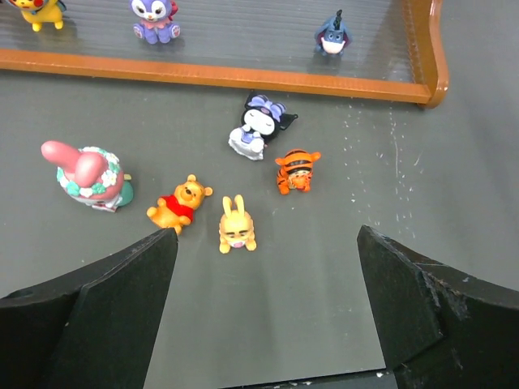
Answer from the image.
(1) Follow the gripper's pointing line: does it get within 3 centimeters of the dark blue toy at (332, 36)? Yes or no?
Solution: No
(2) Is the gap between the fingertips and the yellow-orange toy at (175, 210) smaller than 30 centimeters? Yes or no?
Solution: Yes
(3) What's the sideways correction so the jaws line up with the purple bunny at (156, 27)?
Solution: Approximately 10.6 centimeters left.
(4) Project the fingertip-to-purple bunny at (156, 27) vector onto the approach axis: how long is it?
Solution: 23.2 centimeters from the fingertips.
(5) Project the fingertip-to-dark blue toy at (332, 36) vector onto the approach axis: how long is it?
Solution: 21.7 centimeters along the approach axis.
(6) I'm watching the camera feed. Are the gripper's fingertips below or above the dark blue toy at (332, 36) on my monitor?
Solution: In the photo, the gripper's fingertips are below the dark blue toy at (332, 36).
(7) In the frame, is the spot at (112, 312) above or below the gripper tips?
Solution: The spot at (112, 312) appears below the gripper tips in the frame.
